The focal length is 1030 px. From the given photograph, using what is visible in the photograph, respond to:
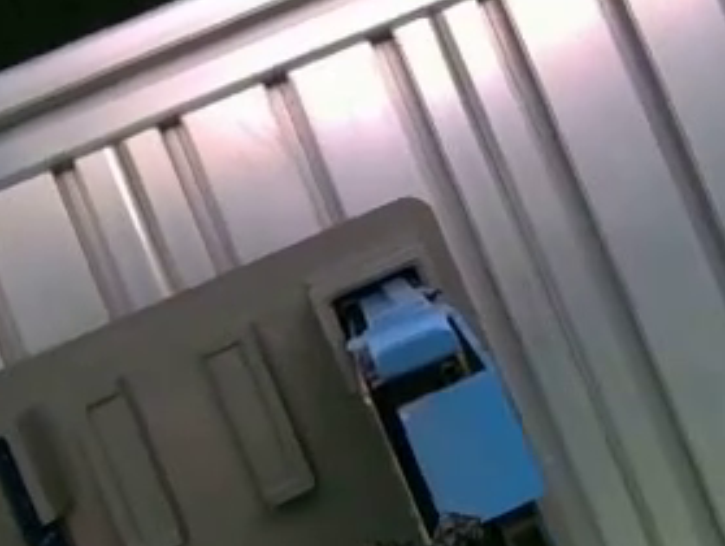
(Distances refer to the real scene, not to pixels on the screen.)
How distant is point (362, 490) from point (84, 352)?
0.104 m

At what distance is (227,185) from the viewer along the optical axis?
1.165ft

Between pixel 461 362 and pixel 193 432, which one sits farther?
pixel 193 432

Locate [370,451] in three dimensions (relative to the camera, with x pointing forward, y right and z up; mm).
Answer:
(353, 3, -59)

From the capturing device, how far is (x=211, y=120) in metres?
0.354

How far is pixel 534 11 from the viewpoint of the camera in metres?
0.355

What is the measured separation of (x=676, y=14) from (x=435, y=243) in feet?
0.387

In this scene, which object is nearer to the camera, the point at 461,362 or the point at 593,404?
the point at 461,362

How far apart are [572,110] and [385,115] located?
65 millimetres

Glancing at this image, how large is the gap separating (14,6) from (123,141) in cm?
86.3

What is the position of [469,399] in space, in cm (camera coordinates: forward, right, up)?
(20.2, 2.0, -2.4)

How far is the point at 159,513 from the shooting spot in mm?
346

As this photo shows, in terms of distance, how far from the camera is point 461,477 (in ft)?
0.668

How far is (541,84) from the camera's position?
0.356 metres

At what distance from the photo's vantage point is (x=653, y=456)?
366mm

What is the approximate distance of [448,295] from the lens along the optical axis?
35.2 cm

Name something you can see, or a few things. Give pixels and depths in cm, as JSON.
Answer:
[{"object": "disk", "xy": [432, 401], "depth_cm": 20.2}, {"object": "grey fixture", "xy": [175, 417], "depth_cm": 35.0}]
